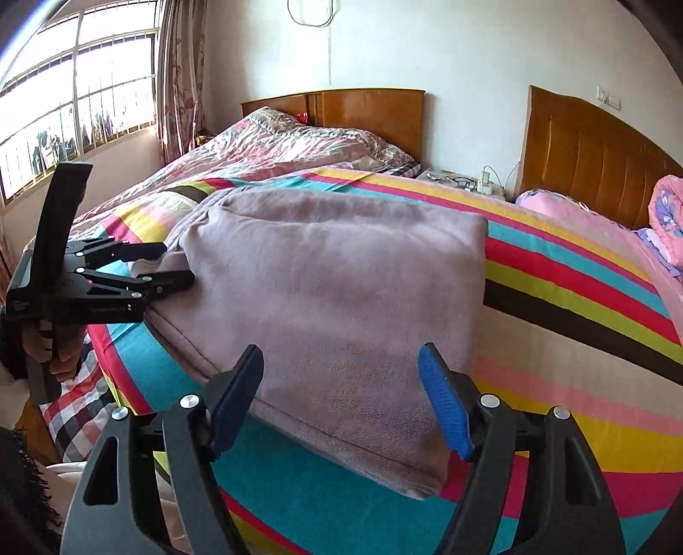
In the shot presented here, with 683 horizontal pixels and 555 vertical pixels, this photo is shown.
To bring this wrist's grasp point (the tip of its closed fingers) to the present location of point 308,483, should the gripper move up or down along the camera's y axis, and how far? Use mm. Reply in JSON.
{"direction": "down", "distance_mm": 78}

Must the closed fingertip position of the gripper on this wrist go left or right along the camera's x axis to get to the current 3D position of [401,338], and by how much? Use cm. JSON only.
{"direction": "right", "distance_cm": 3.2}

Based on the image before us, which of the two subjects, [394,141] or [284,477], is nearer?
[284,477]

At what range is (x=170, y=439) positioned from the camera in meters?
0.051

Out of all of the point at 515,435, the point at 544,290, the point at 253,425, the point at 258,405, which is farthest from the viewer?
the point at 544,290

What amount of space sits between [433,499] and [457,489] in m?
0.016

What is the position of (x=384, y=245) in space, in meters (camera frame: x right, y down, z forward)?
(0.034, -0.030, 0.214)

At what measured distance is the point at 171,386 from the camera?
0.537 ft

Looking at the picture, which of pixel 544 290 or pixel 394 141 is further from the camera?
pixel 394 141

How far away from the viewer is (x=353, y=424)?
0.107 m

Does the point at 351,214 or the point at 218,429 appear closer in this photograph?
the point at 218,429

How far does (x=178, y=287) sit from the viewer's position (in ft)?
0.591

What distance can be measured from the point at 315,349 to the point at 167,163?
2388 mm

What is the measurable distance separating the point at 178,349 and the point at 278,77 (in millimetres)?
2185

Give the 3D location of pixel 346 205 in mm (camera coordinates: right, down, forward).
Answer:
(3, -87, 290)

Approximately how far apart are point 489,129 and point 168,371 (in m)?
1.680

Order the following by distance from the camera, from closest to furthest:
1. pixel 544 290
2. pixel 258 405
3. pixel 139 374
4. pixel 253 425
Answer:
pixel 258 405
pixel 253 425
pixel 139 374
pixel 544 290

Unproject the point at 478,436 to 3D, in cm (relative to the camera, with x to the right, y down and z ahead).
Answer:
(4.0, 4.6, 6.1)

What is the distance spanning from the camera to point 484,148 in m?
1.239

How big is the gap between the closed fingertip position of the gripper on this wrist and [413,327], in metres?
0.048

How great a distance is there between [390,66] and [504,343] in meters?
1.708

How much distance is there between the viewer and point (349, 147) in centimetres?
125.4

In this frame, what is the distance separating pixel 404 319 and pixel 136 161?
2.442 meters

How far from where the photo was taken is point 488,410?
0.218 feet

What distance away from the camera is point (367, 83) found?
133.3 cm

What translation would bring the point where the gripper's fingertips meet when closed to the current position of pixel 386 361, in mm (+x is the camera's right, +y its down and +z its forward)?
(21, 5, 5)

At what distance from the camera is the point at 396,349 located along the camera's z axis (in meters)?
0.141
